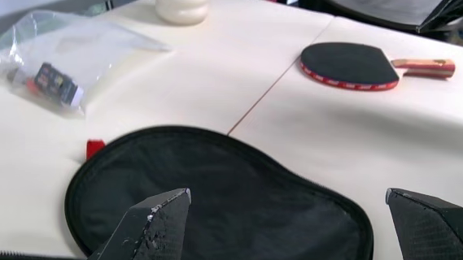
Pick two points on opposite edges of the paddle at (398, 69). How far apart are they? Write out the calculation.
Actual size ≈ 26.1 cm
Endpoints: (300, 62), (453, 74)
Apparent size = √((453 − 300)² + (74 − 62)²) = 153 px
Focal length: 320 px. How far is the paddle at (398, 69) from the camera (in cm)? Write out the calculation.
Depth = focal length × actual size / apparent size = 320 × 26.1 / 153 = 54.6 cm
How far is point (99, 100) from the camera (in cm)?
40.5
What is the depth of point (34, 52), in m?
0.408
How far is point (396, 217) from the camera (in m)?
0.099
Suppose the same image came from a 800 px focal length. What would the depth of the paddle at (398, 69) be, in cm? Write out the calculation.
Depth = focal length × actual size / apparent size = 800 × 26.1 / 153 = 136.5 cm
